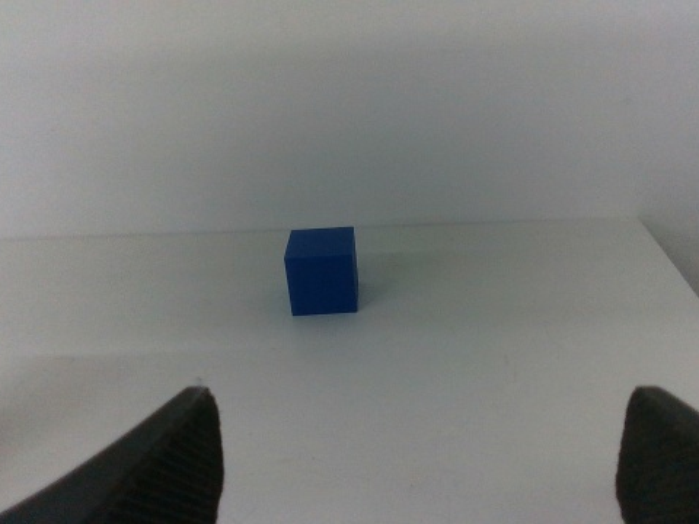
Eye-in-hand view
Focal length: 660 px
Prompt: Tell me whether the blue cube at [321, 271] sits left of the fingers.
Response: yes

